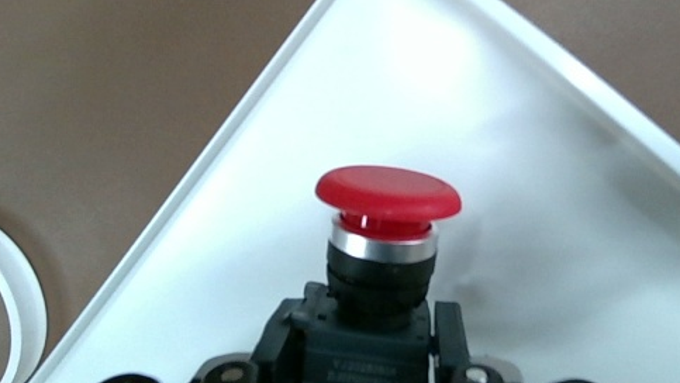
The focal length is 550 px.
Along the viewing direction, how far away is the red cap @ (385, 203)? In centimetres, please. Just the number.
14.2

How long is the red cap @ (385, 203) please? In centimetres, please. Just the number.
3.7

